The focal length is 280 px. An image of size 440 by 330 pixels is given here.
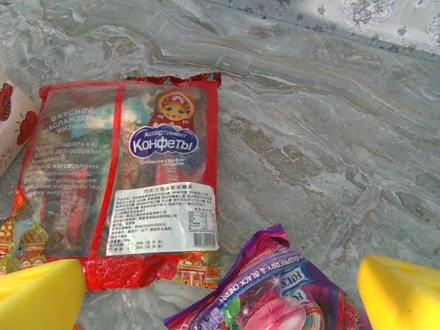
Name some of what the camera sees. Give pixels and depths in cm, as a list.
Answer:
- purple-pink packet (274, 304): 21.1 cm

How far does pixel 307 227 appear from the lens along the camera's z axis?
0.925ft

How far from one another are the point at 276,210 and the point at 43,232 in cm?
21.8

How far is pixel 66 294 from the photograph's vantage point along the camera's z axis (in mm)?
84

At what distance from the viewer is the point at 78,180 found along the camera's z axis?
0.263 m

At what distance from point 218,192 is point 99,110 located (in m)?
0.152

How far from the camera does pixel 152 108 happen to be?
0.285 m

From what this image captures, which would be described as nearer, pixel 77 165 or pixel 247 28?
pixel 77 165

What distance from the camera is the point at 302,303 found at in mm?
212

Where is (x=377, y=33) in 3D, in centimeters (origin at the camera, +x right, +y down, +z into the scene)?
(23.0, -19.3, 40.3)

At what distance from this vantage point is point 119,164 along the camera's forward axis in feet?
0.878

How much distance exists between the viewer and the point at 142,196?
250mm

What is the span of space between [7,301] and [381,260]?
3.99 inches

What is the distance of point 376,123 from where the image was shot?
0.339 m

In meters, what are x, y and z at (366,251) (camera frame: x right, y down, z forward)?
(0.144, 0.085, 0.272)

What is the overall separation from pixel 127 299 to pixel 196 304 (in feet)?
0.229

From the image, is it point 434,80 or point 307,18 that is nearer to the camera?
point 434,80

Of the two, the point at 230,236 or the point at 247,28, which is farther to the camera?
the point at 247,28
